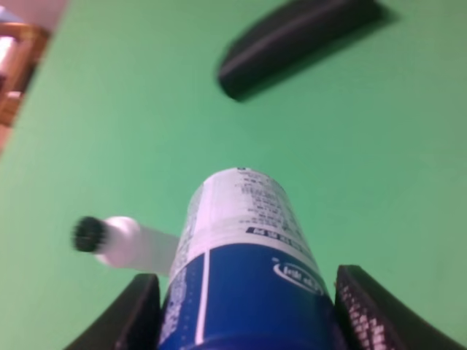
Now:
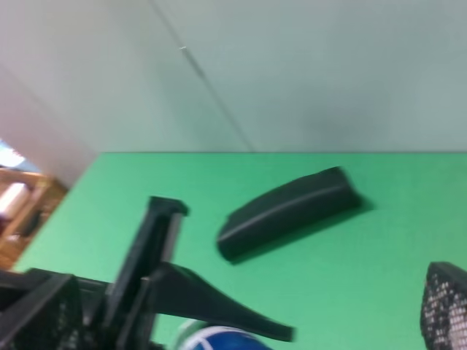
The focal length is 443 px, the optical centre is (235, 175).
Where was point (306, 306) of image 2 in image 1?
[318, 137]
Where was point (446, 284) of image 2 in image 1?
on the gripper
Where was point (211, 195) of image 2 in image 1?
[208, 24]
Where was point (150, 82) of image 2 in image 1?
out of view
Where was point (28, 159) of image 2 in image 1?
[5, 5]
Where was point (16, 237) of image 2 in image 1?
[15, 93]
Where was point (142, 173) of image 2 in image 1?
[128, 6]
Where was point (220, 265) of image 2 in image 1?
[223, 102]
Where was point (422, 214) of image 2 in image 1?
[455, 21]
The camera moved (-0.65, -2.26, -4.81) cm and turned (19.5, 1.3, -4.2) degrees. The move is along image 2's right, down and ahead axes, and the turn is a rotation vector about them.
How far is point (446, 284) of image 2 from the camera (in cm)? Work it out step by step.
Match in image 1: it moves with the camera, so can't triangulate
Depth by eye: about 10.0 cm
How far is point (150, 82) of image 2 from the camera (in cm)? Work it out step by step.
Match in image 1: out of view, so can't triangulate
Depth by eye: about 62.1 cm
